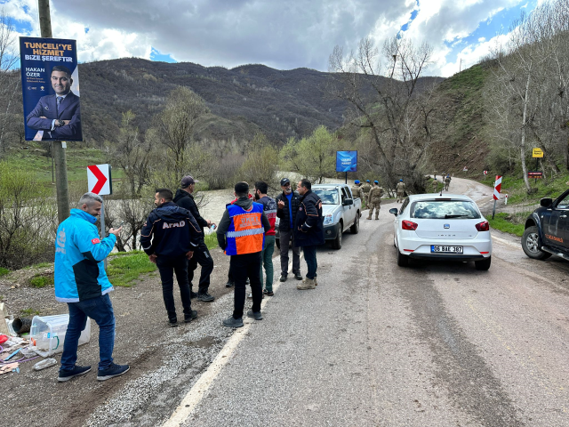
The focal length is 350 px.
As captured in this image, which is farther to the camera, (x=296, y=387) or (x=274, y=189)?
(x=274, y=189)

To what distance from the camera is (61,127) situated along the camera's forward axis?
7297mm

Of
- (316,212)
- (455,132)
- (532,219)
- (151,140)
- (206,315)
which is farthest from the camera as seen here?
(455,132)

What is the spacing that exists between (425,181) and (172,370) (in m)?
46.6

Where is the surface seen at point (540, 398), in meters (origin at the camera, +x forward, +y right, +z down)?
(3.08, 2.24, 1.62)

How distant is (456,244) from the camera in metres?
7.26

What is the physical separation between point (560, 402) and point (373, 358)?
1.61 metres

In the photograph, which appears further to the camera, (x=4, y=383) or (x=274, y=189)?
(x=274, y=189)

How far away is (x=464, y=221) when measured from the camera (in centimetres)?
736

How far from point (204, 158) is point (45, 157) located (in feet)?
168

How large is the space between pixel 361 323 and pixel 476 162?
2766 inches

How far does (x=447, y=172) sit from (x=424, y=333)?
73.6 m

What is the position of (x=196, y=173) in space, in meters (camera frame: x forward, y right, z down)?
(26.25, -6.58, -2.94)

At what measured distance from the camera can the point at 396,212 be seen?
30.6ft

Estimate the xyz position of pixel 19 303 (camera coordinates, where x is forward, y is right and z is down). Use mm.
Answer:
(6090, -4576, 1556)

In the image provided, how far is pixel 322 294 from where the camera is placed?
6.30m

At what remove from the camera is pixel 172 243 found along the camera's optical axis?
4.77m

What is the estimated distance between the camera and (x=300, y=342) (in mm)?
4289

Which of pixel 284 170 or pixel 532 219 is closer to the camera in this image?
pixel 532 219

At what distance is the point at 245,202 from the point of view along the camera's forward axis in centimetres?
486

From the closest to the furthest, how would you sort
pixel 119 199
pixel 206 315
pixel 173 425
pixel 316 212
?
1. pixel 173 425
2. pixel 206 315
3. pixel 316 212
4. pixel 119 199

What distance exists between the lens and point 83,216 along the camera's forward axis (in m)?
3.50

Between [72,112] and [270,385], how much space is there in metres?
7.02
